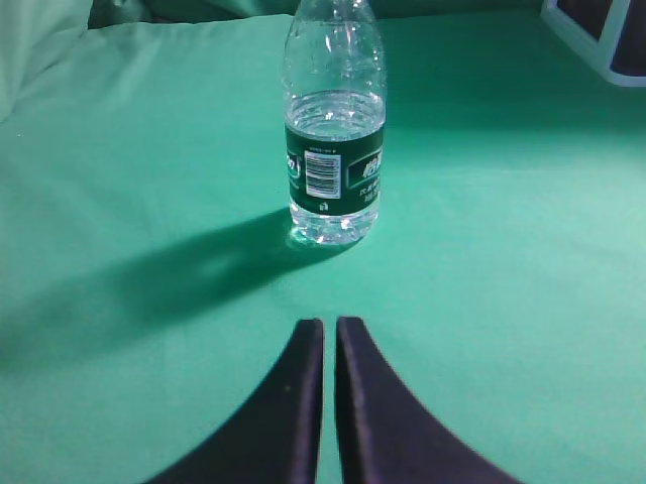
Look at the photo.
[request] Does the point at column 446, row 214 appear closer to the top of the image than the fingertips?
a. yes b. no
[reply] a. yes
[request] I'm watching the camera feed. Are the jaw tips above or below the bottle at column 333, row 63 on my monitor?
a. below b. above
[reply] a. below
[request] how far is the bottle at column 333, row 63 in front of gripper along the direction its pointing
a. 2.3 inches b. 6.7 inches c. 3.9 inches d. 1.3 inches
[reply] b. 6.7 inches
